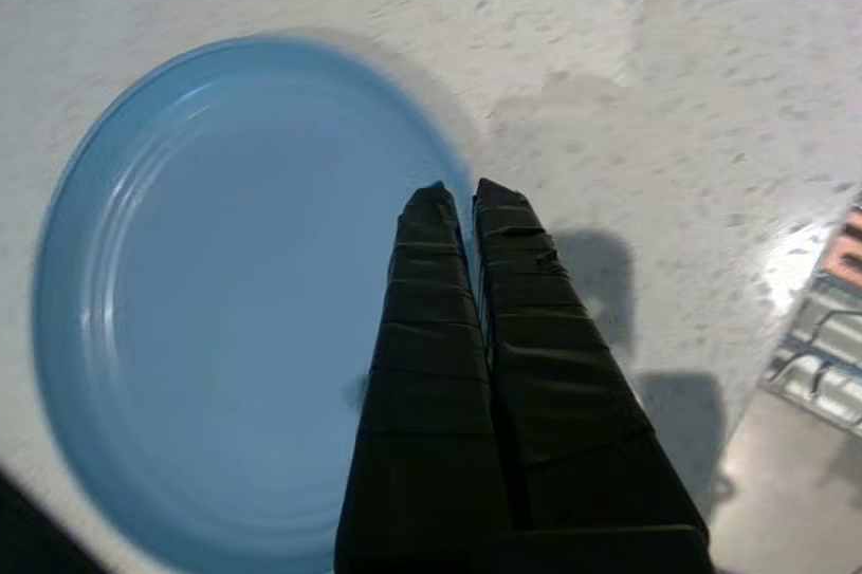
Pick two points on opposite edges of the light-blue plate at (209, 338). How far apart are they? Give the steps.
Real size ≈ 18.7 cm
Endpoints: (131, 541), (324, 45)
Size in the image = sqrt((324 - 131)^2 + (541 - 45)^2) = 532 px
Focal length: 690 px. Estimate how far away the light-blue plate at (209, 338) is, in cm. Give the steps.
Depth = focal length * real size / size in the image = 690 * 18.7 / 532 = 24.3 cm
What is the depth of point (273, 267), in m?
0.248
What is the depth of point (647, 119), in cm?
23.0
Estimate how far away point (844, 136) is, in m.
0.208
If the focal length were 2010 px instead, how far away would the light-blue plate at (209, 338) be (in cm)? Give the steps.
Depth = focal length * real size / size in the image = 2010 * 18.7 / 532 = 70.7 cm
